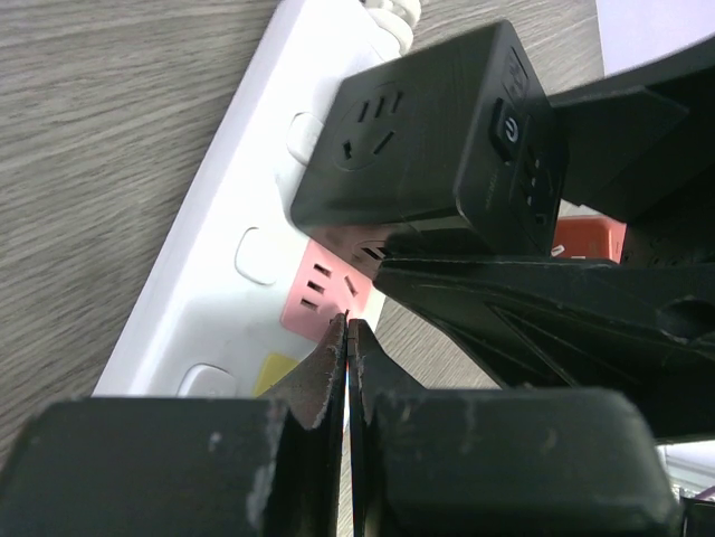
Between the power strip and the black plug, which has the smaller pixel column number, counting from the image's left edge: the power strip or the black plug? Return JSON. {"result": "the power strip"}
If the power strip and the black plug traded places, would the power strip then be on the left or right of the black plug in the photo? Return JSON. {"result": "right"}
